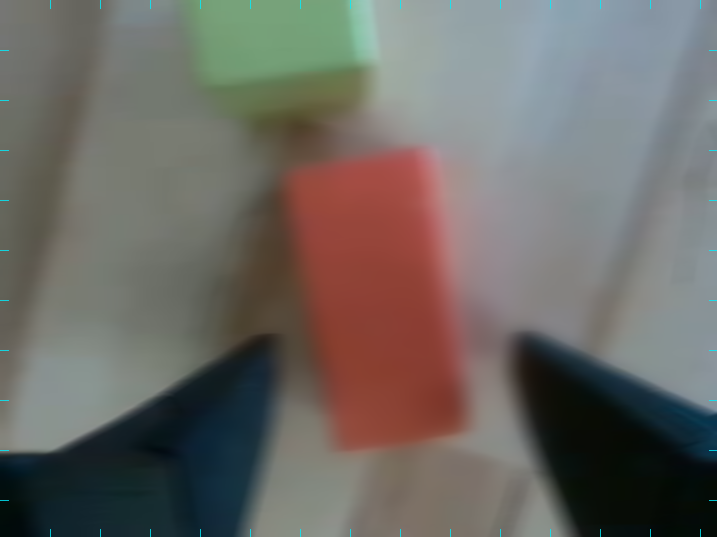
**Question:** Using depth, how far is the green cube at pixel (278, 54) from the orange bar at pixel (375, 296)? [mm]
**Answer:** 48 millimeters.

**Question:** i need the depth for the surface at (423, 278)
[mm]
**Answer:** 98 millimeters.

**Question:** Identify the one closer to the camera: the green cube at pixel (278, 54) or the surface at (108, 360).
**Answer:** The green cube at pixel (278, 54).

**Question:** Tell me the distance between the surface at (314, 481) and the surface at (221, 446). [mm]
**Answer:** 54 millimeters.

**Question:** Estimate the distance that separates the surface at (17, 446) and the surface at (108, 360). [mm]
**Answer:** 33 millimeters.

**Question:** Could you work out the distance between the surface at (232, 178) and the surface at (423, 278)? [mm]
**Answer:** 49 millimeters.

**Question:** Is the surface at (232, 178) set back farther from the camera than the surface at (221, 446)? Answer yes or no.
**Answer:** Yes.

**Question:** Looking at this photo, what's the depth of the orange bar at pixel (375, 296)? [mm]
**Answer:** 98 millimeters.

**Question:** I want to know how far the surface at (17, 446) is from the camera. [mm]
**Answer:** 119 millimeters.

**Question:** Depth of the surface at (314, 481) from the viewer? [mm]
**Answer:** 120 millimeters.

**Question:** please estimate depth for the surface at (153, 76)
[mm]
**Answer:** 108 millimeters.

